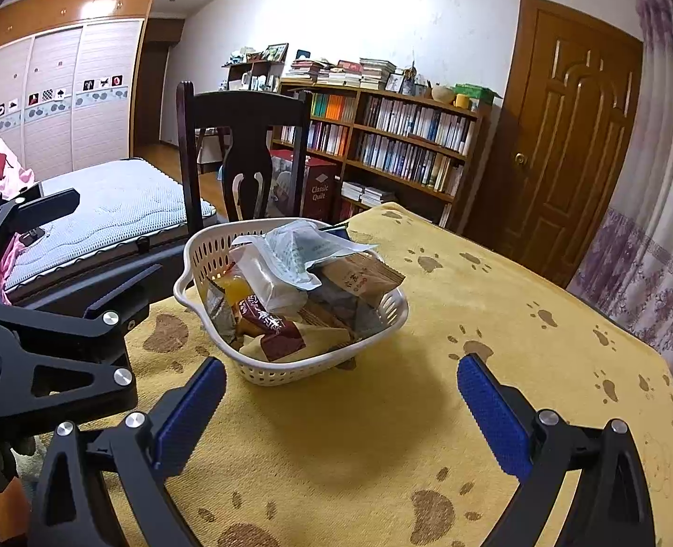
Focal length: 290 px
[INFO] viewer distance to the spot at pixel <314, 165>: 1775 millimetres
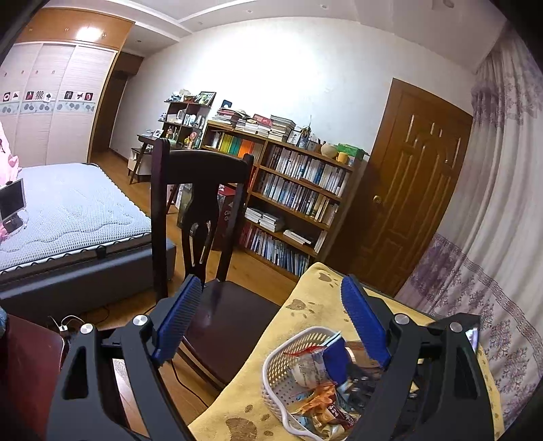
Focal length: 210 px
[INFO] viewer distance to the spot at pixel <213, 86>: 2305 millimetres
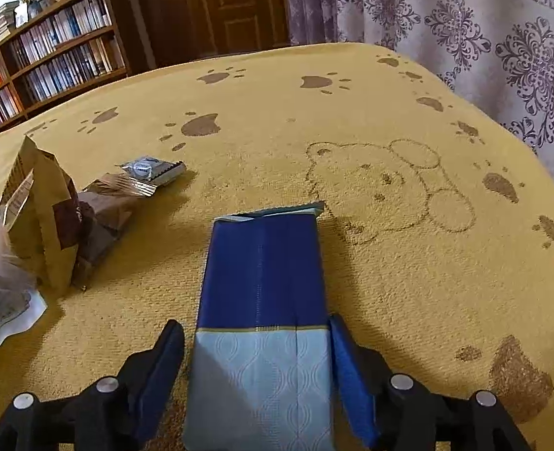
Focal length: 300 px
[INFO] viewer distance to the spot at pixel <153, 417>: 70 millimetres
